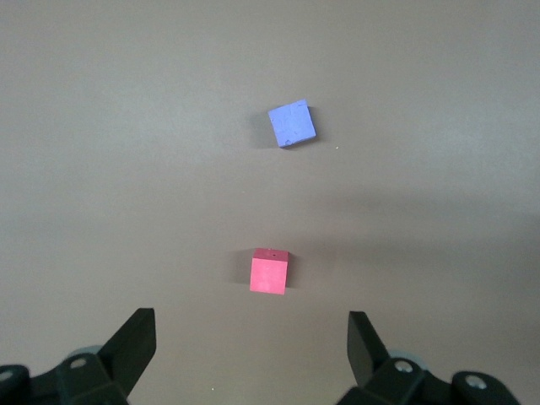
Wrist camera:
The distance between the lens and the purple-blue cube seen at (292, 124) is 51.2 cm.
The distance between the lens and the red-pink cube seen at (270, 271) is 55.0 cm.
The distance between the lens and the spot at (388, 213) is 58.4 cm.
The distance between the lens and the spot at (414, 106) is 55.5 cm.
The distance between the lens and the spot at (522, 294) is 59.4 cm.
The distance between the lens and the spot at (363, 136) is 56.6 cm.
